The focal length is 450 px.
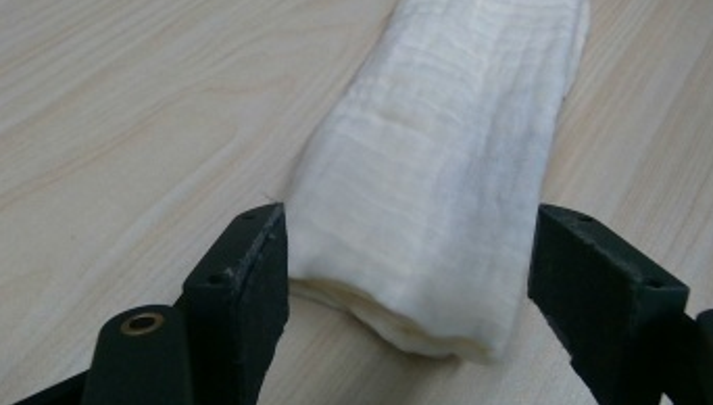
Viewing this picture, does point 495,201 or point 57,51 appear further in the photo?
point 57,51

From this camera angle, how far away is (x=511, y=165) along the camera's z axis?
16.6 cm

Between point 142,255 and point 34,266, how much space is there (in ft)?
0.104

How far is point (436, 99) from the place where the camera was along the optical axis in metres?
0.179

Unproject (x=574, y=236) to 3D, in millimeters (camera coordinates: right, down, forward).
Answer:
(41, 6, 83)

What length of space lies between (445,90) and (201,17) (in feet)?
0.350

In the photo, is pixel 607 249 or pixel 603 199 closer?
pixel 607 249

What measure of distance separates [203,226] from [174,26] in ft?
0.307

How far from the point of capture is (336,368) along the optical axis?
0.131 meters

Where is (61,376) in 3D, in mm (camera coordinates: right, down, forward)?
(-82, 48, 127)

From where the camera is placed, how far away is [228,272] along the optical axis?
0.071 meters

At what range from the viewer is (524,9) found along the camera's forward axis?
0.678ft

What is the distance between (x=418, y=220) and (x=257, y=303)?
86 mm

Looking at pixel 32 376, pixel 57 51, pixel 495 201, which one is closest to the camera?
pixel 32 376

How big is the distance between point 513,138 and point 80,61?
0.558 ft

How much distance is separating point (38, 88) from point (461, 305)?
171 mm

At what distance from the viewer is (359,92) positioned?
17.8 cm

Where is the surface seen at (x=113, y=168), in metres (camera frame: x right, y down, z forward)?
(-0.083, -0.012, 0.158)

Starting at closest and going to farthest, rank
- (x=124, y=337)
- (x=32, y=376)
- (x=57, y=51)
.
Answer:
(x=124, y=337), (x=32, y=376), (x=57, y=51)

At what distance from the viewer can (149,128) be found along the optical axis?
16.6 centimetres

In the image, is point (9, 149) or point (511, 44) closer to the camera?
point (9, 149)

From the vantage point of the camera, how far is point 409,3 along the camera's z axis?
20.4 centimetres

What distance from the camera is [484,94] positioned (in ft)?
0.593
